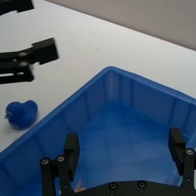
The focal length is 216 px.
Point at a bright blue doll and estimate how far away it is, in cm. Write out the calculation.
Position in the image: (22, 112)
Edges: (20, 102), (23, 129)
Size in the image = sqrt((23 - 20)**2 + (129 - 102)**2) = 27 px
True size ~ 4.5 cm
Distance = focal length * true size / size in the image = 216 * 4.5 / 27 = 36.0 cm
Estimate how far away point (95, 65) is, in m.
0.490
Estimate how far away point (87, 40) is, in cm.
58.0
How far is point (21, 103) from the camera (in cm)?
34.7
